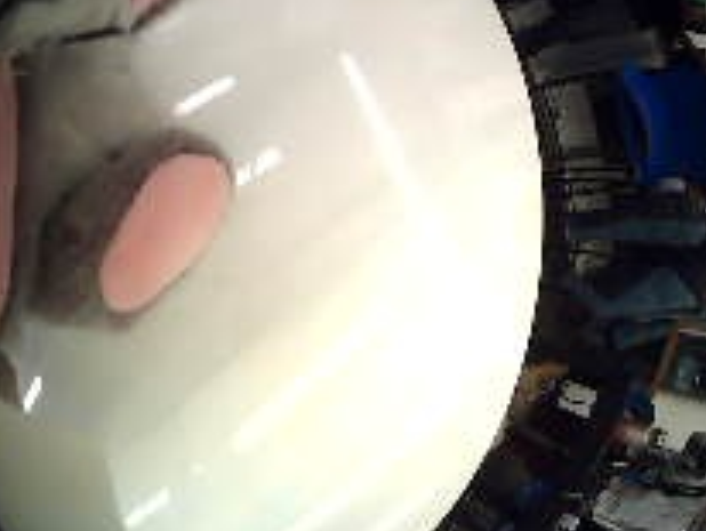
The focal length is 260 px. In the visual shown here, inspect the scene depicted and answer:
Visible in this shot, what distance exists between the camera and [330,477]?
12.8 centimetres

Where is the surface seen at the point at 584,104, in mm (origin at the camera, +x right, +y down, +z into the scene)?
(1737, -1257, 1254)

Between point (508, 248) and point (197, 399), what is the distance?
21.0 cm

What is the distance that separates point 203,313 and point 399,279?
9.1 cm

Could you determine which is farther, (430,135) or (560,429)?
(560,429)

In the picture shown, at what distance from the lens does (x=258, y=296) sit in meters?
0.103

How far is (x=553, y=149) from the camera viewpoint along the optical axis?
4.145 feet

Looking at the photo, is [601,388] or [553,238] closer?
[601,388]

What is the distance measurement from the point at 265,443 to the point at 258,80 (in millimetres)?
165

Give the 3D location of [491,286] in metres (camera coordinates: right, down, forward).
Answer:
(0.097, 0.015, 0.165)

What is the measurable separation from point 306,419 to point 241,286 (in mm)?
74

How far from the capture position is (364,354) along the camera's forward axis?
127 millimetres

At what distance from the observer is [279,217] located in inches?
4.03

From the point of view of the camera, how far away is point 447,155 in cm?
13.4

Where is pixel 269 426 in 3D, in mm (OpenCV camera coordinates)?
(-42, 77, 110)

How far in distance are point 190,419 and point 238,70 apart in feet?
0.490

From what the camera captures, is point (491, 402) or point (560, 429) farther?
point (560, 429)

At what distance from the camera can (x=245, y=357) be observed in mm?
103

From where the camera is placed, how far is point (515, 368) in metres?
0.199

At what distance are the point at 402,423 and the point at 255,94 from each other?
19.1cm

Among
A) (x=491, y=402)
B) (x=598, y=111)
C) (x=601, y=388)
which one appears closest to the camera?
(x=491, y=402)

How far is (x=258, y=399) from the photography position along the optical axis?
4.20 inches

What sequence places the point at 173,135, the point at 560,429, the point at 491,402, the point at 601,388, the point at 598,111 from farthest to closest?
the point at 598,111, the point at 560,429, the point at 601,388, the point at 491,402, the point at 173,135
